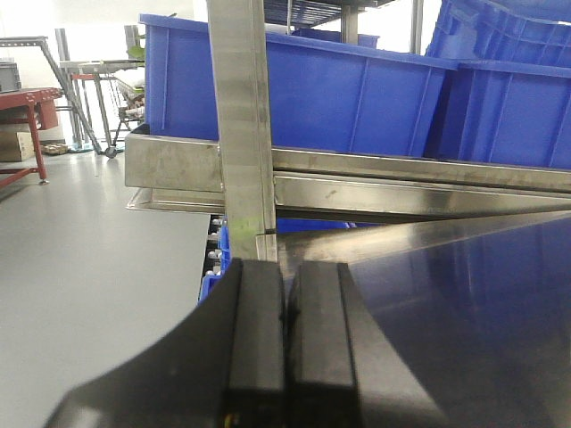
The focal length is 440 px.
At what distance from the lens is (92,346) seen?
1496mm

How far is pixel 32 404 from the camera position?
1.259 metres

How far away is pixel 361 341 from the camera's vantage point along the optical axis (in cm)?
8.3

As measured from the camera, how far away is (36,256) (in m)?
2.144

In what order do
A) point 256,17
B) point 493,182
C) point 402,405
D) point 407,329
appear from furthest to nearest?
point 493,182, point 256,17, point 407,329, point 402,405

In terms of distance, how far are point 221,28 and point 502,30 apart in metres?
0.448

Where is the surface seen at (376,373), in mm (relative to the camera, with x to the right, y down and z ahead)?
(17, 30, 74)

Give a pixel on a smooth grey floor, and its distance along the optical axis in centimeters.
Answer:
[90,268], 201.8 centimeters

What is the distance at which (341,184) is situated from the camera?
59.4 cm

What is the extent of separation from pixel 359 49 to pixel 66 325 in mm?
1485

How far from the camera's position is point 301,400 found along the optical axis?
72mm

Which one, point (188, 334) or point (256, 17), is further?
point (256, 17)

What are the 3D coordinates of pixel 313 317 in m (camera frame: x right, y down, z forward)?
(0.008, 0.025, 0.089)

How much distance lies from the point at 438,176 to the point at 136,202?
0.426 meters

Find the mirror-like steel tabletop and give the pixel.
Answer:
(464, 304)

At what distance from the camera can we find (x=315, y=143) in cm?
66.5

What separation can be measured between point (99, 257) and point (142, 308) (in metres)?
0.554

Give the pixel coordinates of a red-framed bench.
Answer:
[37,143]

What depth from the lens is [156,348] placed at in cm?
7.7

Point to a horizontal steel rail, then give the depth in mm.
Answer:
(401, 183), 611 mm

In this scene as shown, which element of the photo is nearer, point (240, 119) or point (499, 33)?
point (240, 119)
